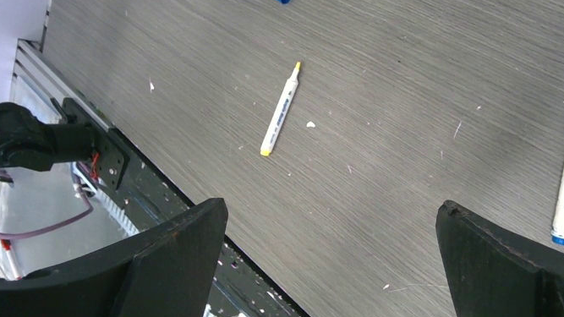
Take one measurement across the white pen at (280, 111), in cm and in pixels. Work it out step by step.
Real size ≈ 11.1 cm
Edges: (263, 155), (300, 63)
Size in pixels = √((300 − 263)² + (155 − 63)²) = 99 px
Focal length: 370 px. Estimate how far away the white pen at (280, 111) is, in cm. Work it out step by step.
Distance = focal length × real size / size in pixels = 370 × 11.1 / 99 = 41.5 cm
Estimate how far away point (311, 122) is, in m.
0.394
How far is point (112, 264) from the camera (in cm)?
8.1
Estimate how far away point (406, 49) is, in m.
0.335
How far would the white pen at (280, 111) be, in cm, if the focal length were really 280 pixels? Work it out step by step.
Distance = focal length × real size / size in pixels = 280 × 11.1 / 99 = 31.4 cm
